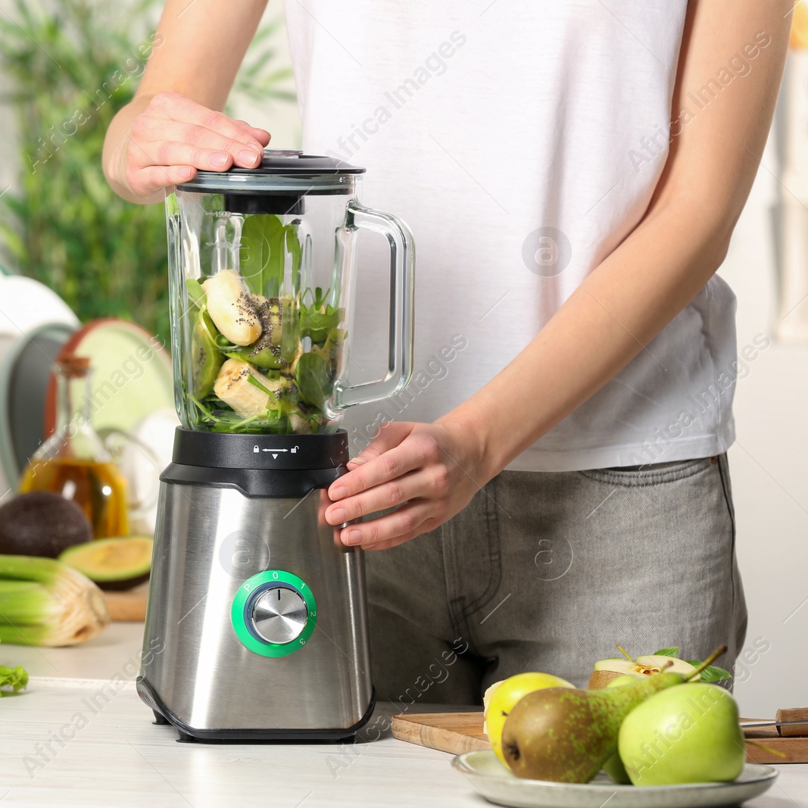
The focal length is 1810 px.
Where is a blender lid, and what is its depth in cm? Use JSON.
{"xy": [279, 176], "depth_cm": 107.2}
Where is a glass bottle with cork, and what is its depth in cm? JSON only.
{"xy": [80, 456], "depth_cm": 162.4}
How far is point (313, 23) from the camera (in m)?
1.263
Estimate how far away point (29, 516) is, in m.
1.537
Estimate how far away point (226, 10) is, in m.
1.296
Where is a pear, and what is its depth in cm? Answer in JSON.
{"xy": [577, 726], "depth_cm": 95.1}
